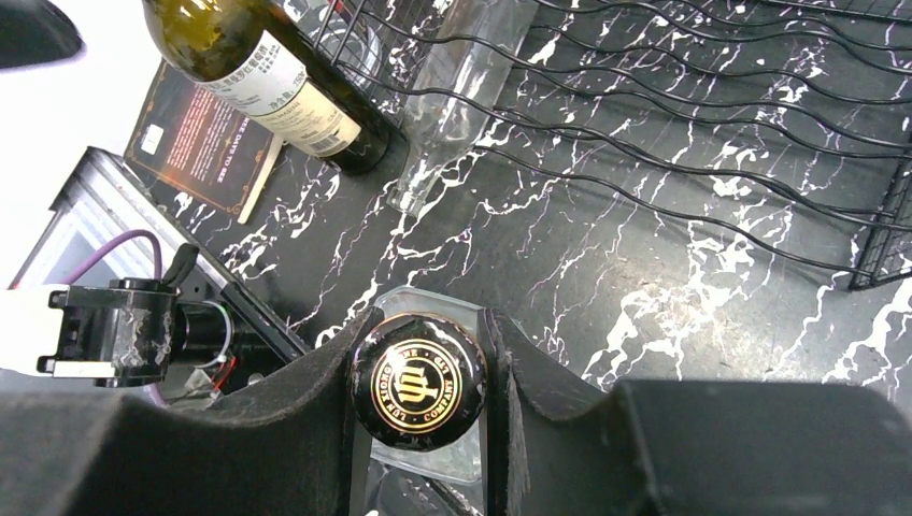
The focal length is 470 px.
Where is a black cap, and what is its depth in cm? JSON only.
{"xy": [419, 390], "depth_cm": 9.6}
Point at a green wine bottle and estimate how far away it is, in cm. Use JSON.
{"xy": [270, 74], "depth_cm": 30.1}
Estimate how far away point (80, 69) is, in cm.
52.1
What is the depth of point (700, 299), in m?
0.341
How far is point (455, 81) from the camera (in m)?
0.358
